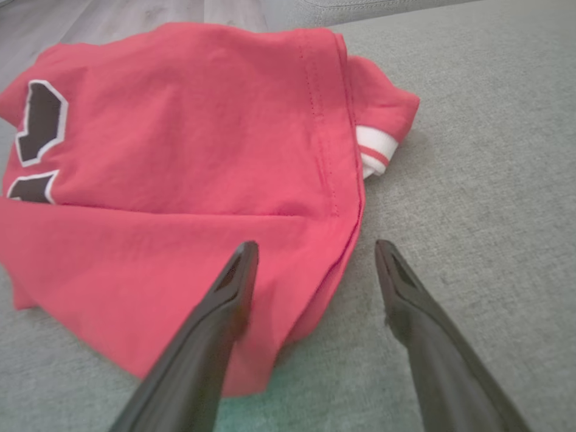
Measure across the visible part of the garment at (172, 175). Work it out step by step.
True size ~ 14.5 cm
Endpoints: (94, 348), (239, 29)
Size in pixels = sqrt((239 - 94)**2 + (348 - 29)**2) = 350 px
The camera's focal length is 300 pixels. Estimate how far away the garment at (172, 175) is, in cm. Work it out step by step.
Distance from the camera = focal length * true size / size in pixels = 300 * 14.5 / 350 = 12.4 cm
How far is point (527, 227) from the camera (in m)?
0.126
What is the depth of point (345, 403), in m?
0.098
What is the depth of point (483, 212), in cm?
13.2
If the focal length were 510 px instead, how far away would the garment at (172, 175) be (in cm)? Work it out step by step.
Distance from the camera = focal length * true size / size in pixels = 510 * 14.5 / 350 = 21.1 cm
